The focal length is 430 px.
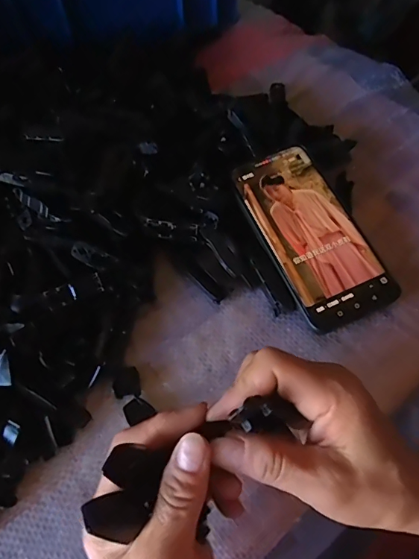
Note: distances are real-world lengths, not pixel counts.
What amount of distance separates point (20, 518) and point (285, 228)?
27.7 cm

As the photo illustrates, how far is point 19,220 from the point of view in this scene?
370 millimetres

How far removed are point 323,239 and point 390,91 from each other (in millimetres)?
255

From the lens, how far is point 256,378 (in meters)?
0.206

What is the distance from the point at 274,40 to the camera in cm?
54.9

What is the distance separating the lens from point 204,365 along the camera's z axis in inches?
12.74

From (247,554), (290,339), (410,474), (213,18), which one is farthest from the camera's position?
(213,18)

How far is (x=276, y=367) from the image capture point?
8.04 inches

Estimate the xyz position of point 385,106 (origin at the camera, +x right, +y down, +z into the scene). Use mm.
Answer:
(191, -188, 470)

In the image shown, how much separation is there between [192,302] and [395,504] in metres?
0.203

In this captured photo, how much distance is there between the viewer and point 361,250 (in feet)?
1.144

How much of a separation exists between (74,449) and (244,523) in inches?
4.83

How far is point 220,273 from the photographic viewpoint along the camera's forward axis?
1.169ft

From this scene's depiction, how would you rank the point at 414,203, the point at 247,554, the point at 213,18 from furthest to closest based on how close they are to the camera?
the point at 213,18 → the point at 414,203 → the point at 247,554

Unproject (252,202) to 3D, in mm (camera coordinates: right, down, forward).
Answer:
(36, -65, 366)

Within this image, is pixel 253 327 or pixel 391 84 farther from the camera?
pixel 391 84

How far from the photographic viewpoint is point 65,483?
0.932ft

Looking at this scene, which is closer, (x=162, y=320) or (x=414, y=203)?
(x=162, y=320)

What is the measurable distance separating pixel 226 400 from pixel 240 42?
48.7 cm

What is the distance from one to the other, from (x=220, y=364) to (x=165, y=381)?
0.139ft

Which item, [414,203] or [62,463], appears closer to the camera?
[62,463]

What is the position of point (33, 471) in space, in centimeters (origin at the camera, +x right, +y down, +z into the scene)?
(-11.6, 12.7, 28.5)

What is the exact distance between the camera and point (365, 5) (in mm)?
952
